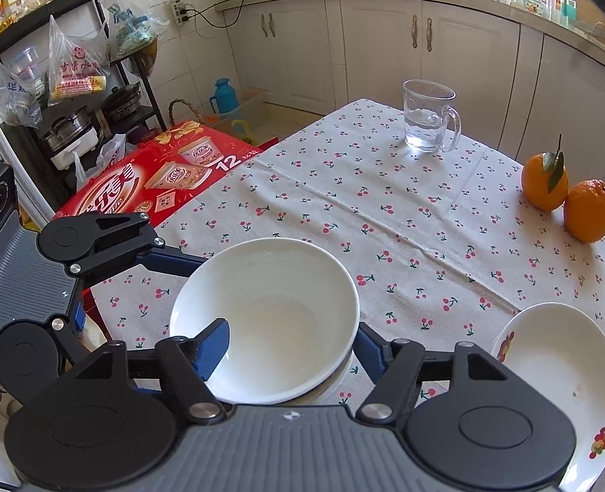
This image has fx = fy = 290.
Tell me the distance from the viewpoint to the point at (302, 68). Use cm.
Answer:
Approx. 134.2 centimeters.
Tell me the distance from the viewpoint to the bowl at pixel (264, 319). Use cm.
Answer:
Approx. 17.8 centimeters.
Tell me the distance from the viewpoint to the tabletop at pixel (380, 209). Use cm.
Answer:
Approx. 33.8 centimeters.
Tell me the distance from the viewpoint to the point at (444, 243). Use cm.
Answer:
Approx. 29.6 centimeters.
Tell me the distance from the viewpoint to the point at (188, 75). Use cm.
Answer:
Approx. 144.3 centimeters.
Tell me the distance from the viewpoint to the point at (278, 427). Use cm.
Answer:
Approx. 4.9 centimeters.
